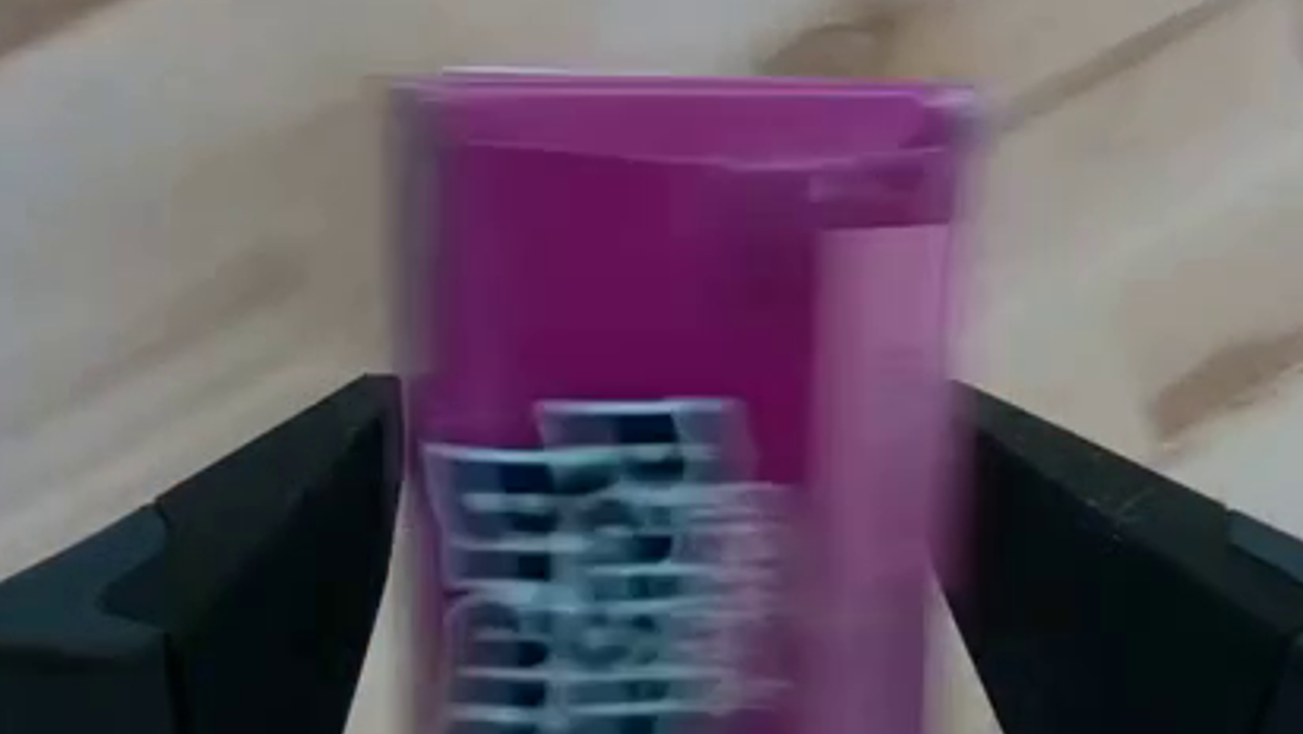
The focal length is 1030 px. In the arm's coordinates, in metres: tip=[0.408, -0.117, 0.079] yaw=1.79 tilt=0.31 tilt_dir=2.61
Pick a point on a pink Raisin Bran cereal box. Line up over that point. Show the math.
Pink Raisin Bran cereal box: at (678, 235)
Going straight down, the gripper lands at: (670, 427)
Offset right in the picture ≈ -0.007 m
Offset up in the picture ≈ 0.023 m
Picture right, in the arm's axes = (cos(yaw), sin(yaw)) = (cos(1.79), sin(1.79)) = (-0.217, 0.976)
Picture up, in the arm's axes = (-sin(yaw), cos(yaw)) = (-0.976, -0.217)
Move = offset right × picture right + offset up × picture up = -0.007 × (-0.217, 0.976) + 0.023 × (-0.976, -0.217) = (-0.021, -0.012) m
New position = tip + move = (0.408, -0.117) + (-0.021, -0.012) = (0.387, -0.129) m
Length of the move = √((-0.021)² + (-0.012)²) = 0.024 m
Lined up already (within 0.02 m)? 0.024 ≥ 0.02, so no
